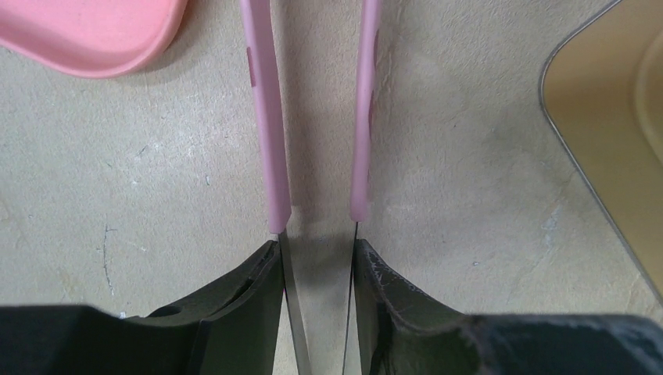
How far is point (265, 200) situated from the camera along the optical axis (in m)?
0.145

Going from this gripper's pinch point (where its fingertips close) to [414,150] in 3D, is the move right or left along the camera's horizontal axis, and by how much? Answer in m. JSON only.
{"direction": "right", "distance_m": 0.040}

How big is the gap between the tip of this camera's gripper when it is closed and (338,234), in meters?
0.010

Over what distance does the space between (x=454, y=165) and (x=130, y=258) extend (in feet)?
0.495

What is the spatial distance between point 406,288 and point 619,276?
0.427ft

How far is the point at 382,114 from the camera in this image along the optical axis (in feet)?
0.443

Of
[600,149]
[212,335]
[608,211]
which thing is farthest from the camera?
[608,211]

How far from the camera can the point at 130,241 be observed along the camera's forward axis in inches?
5.96

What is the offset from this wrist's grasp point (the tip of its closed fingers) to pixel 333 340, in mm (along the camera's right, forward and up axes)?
(6, 18, -49)

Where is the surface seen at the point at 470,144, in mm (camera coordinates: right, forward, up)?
(55, 138, 19)

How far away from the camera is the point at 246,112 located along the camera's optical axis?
0.135 meters

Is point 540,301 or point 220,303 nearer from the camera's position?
point 220,303

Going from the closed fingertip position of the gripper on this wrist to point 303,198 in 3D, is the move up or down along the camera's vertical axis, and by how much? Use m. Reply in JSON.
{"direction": "up", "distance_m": 0.022}

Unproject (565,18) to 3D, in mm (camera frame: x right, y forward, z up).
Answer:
(86, 125, 65)

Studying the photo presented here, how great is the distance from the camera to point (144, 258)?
0.504ft

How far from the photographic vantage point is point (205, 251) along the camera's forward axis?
0.153 m

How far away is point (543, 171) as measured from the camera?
141mm

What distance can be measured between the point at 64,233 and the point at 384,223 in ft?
0.474

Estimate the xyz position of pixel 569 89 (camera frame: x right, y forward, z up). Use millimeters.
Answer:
(82, 117, 36)

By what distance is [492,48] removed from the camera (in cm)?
12.8

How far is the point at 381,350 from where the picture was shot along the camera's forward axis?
0.066m

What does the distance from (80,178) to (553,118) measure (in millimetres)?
199

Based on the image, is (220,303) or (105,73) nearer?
(220,303)

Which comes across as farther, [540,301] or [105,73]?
[540,301]

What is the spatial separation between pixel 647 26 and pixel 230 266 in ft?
0.551

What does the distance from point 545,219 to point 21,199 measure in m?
0.231

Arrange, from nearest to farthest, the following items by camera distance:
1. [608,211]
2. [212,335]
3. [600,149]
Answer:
[212,335] < [600,149] < [608,211]
